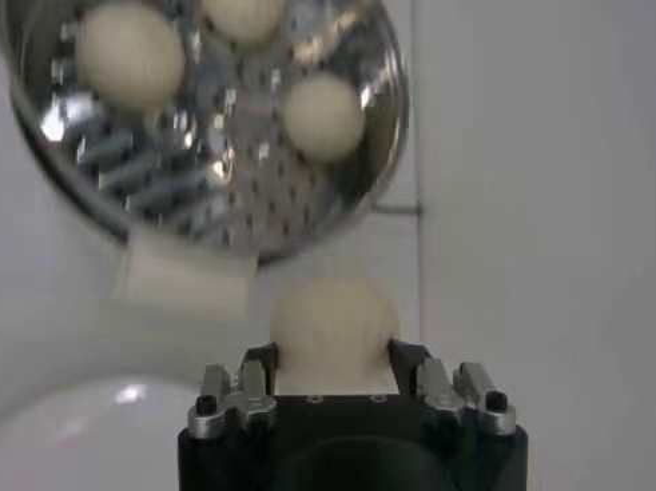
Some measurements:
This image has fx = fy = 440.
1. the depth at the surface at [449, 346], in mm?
Around 565 mm.
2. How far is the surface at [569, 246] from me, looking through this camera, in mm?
Close to 443 mm.
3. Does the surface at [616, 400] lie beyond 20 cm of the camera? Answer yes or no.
yes
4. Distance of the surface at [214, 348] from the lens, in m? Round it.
Its depth is about 0.48 m.
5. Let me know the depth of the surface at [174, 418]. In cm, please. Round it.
Approximately 43 cm.
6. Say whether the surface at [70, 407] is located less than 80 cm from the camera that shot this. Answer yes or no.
yes
